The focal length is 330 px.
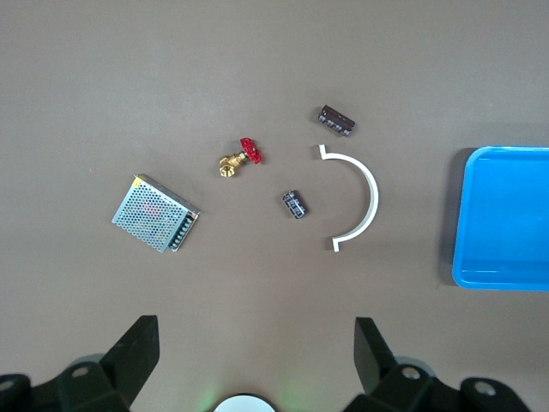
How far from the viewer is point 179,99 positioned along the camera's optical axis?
0.590 m

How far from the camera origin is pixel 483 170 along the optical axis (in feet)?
1.981

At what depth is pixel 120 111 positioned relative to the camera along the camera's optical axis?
596 millimetres

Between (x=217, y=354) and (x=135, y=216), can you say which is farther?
(x=217, y=354)

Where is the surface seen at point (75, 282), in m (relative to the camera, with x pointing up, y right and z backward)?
(-0.146, -0.404, -0.659)

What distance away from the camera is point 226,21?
0.566m

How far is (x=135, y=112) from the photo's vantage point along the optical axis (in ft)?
1.955

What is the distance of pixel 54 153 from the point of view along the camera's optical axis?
0.611 meters

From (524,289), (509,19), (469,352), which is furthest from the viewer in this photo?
(469,352)

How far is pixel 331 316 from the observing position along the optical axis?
664 millimetres

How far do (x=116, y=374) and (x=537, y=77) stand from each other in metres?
0.744

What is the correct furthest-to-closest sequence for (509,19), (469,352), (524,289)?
(469,352) → (524,289) → (509,19)

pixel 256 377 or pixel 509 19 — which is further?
pixel 256 377

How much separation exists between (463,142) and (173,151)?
0.527m

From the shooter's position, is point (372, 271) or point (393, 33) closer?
point (393, 33)

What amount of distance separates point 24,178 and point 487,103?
0.860 m

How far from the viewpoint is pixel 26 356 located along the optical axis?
2.266 feet

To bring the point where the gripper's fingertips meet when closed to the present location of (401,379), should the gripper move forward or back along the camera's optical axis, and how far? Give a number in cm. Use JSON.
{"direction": "back", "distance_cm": 6.3}

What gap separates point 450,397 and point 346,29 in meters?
0.595

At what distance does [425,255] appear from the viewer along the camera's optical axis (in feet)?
2.090

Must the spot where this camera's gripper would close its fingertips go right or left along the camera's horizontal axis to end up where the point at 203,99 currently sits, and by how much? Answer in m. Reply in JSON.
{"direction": "left", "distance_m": 0.120}

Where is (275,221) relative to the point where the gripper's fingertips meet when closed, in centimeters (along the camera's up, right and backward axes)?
(3.9, 0.8, -46.5)

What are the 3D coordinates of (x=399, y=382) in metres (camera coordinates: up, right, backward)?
(-0.052, 0.037, -0.100)

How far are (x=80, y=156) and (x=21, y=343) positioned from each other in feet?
1.370

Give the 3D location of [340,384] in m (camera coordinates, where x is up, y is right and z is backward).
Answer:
(-0.367, 0.132, -0.692)

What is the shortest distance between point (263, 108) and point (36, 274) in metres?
0.554

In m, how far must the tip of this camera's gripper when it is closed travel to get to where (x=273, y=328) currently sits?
0.537
